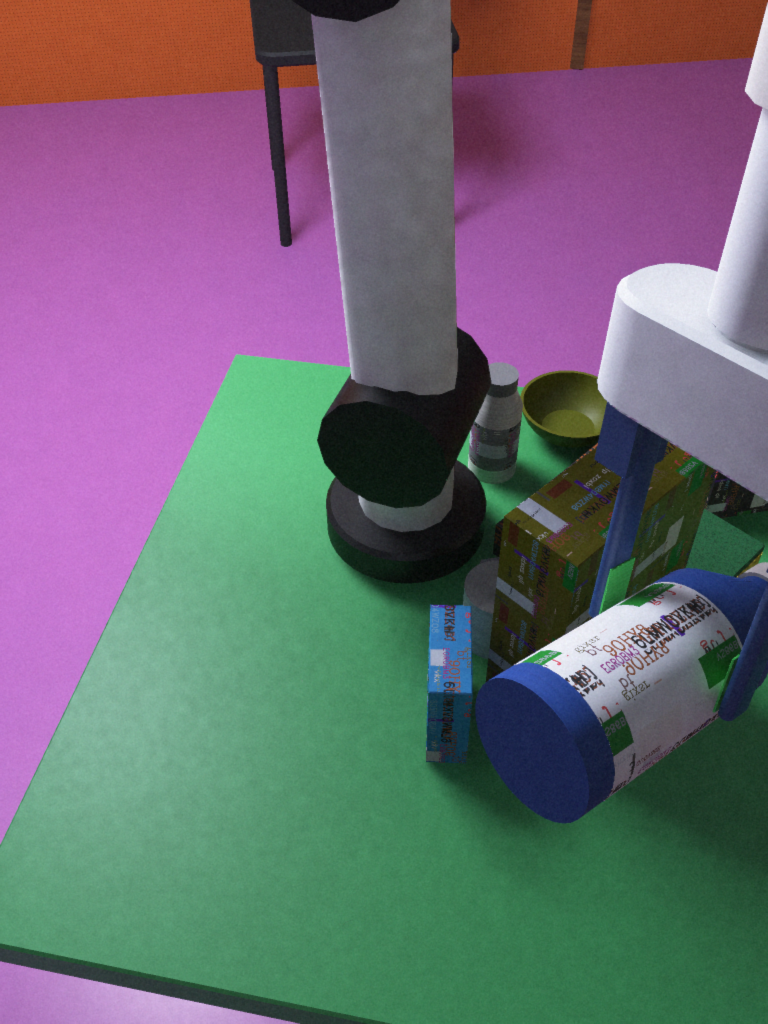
shallower of the bottle located at (x=497, y=428) and the box located at (x=449, y=683): the box
shallower of the bowl located at (x=564, y=407) and pixel (x=506, y=652): pixel (x=506, y=652)
shallower of pixel (x=714, y=483) and pixel (x=340, y=1001): pixel (x=340, y=1001)
shallower of pixel (x=499, y=354) and pixel (x=700, y=526): pixel (x=700, y=526)
shallower of pixel (x=668, y=266) and pixel (x=336, y=542): pixel (x=668, y=266)
